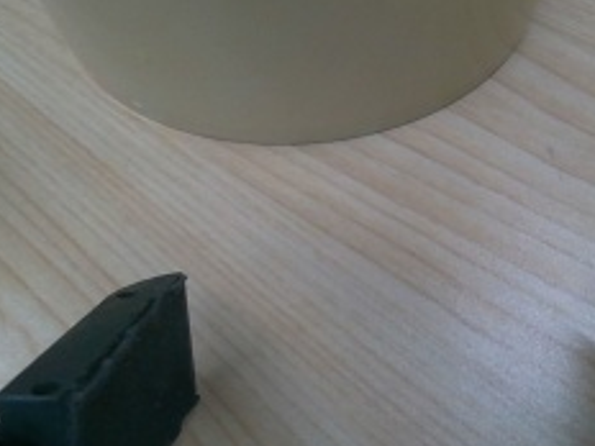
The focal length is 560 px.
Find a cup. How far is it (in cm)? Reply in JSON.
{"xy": [268, 49], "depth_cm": 10.7}
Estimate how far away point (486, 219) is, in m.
0.12
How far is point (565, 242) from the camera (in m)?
0.12
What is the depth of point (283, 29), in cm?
10.3
